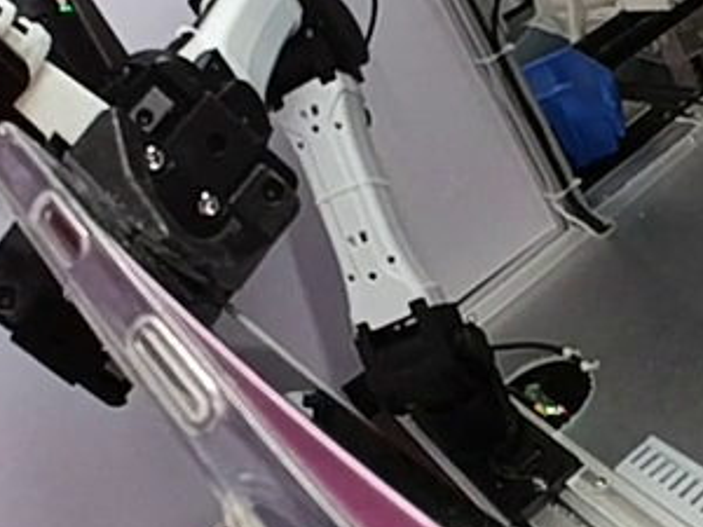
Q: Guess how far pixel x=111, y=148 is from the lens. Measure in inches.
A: 8.3 in
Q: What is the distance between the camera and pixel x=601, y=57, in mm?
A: 1230 mm
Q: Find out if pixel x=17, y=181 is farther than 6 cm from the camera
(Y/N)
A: Y
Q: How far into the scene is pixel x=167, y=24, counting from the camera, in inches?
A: 26.7 in
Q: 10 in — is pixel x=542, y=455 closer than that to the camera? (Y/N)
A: N
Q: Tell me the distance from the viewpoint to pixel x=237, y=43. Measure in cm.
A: 45.4 cm
